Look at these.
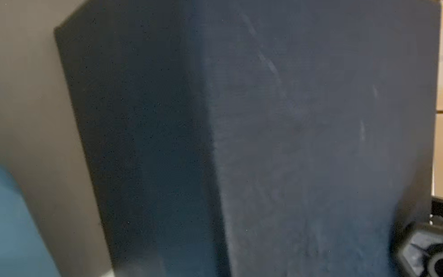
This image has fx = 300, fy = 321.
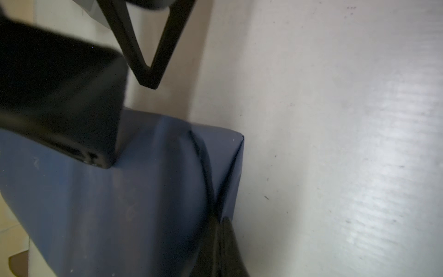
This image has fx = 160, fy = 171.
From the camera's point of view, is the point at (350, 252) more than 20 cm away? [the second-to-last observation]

no

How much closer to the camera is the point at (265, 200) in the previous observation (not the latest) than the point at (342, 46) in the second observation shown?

3.8 cm

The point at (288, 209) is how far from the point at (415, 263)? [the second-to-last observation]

7.5 cm

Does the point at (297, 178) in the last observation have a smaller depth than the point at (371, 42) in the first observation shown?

no

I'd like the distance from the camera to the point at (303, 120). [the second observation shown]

11.3 cm

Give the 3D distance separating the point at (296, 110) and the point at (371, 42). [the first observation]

4.0 cm

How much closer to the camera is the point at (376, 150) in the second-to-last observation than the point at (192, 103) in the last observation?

6.0 cm

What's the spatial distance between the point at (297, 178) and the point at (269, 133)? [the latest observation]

3.7 cm

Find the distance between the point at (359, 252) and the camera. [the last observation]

10.1 cm

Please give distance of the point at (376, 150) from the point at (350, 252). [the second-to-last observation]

3.3 cm

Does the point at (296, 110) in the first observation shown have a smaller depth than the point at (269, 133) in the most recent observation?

yes

